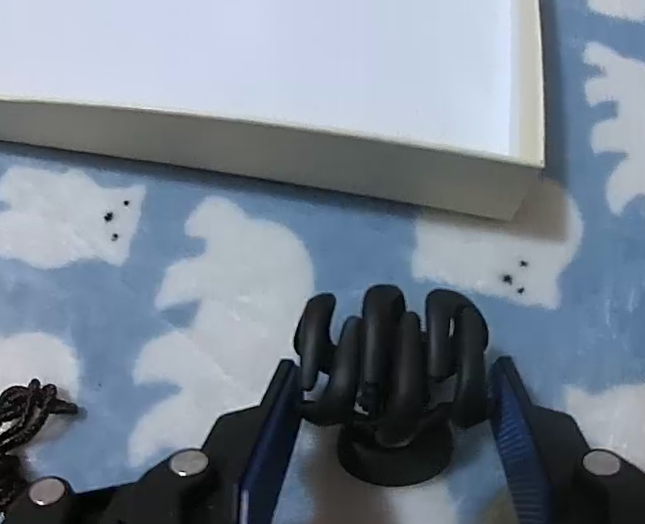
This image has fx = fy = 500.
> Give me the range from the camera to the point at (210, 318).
The point at (210, 318) is at a depth of 15.0 centimeters.
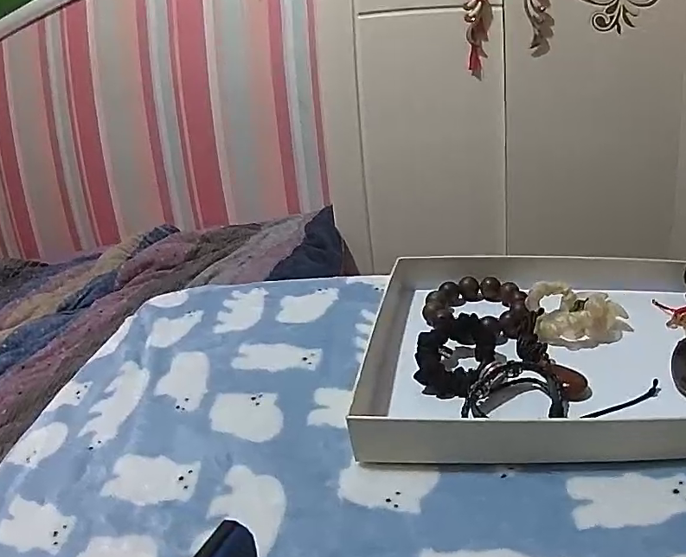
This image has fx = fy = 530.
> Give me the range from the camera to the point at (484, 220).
The point at (484, 220) is at a depth of 119.1 centimeters.
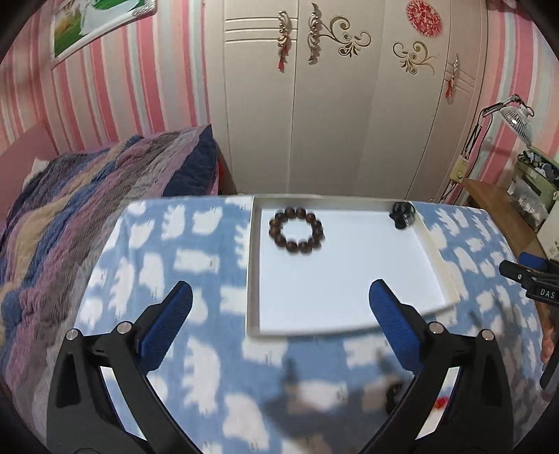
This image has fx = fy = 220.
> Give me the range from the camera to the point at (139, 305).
The point at (139, 305) is at a depth of 25.4 centimeters.
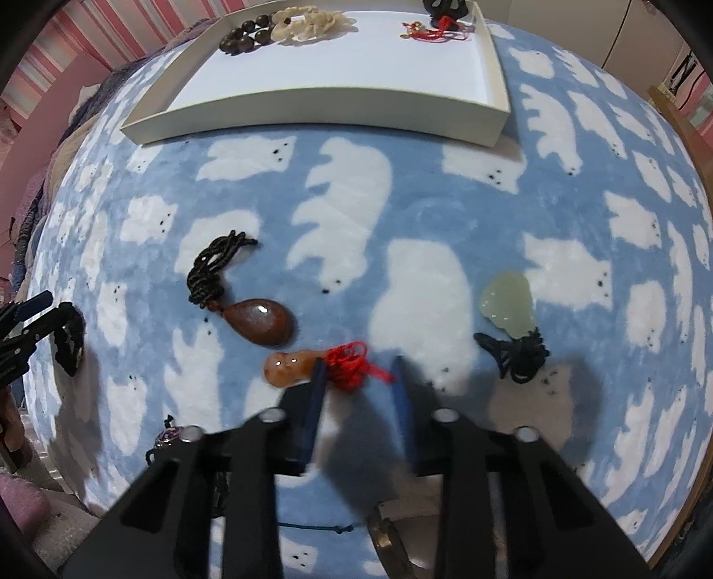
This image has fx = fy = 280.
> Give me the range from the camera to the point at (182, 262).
The point at (182, 262) is at a depth of 15.1 centimeters.
